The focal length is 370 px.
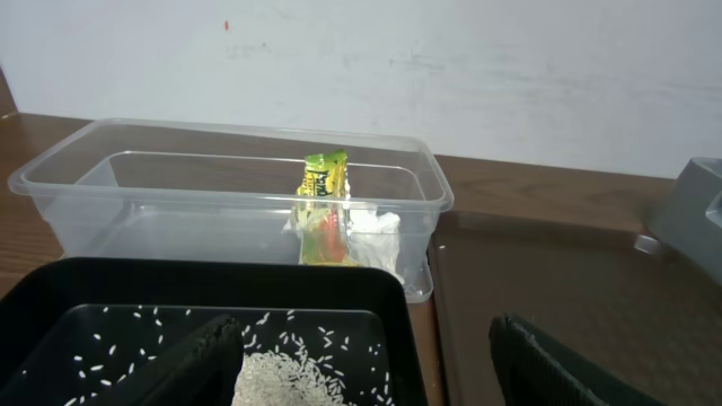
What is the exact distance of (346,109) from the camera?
22.22 inches

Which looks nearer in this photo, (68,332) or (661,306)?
(68,332)

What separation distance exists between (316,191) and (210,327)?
0.893 ft

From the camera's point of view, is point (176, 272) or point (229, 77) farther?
point (229, 77)

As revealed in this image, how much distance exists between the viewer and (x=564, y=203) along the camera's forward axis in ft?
1.68

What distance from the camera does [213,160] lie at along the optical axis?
378 millimetres

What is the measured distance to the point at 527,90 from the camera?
55.1cm

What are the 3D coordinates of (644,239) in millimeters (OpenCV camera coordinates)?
(331, 42, 428)

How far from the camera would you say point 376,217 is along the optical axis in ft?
0.93

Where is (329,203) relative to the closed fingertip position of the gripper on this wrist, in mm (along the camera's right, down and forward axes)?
(-24, -34, 177)

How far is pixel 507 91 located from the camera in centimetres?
55.0

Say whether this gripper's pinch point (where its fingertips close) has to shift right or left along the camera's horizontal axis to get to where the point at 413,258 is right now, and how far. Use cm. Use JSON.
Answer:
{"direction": "right", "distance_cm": 4.3}

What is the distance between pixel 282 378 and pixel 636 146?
2.129 ft

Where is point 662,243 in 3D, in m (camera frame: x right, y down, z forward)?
(0.347, 0.045, 0.421)

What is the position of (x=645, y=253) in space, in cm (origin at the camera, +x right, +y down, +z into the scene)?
(32.9, 5.8, 42.4)

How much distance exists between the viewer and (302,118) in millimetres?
573

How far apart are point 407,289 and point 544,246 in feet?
0.63

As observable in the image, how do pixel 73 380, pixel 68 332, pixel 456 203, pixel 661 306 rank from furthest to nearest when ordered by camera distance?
pixel 456 203
pixel 661 306
pixel 68 332
pixel 73 380

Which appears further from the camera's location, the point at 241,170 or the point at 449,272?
the point at 241,170

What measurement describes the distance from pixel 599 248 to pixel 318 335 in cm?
34.4

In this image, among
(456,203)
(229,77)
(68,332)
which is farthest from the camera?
(229,77)

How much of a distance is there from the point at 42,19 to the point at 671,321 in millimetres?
836

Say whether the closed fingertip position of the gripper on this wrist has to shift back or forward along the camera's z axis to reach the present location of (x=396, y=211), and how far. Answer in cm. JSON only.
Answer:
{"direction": "forward", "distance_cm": 18.1}

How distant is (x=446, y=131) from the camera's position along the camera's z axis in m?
0.58

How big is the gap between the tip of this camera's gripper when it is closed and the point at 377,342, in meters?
0.20

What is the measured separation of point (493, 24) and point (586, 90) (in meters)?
0.18

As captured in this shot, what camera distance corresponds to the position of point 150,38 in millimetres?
517
